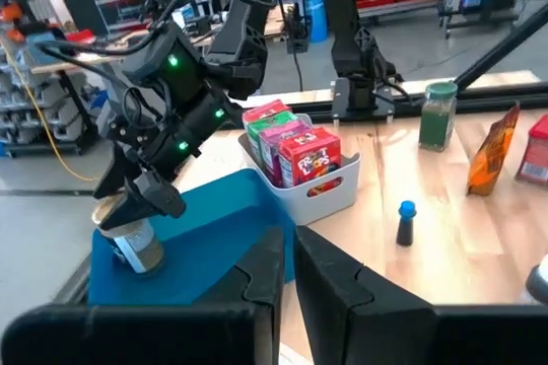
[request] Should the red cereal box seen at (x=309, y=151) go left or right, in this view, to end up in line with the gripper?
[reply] Left
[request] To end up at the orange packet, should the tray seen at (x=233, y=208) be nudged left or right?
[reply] Right
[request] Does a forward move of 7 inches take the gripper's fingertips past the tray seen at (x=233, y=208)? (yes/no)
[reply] No
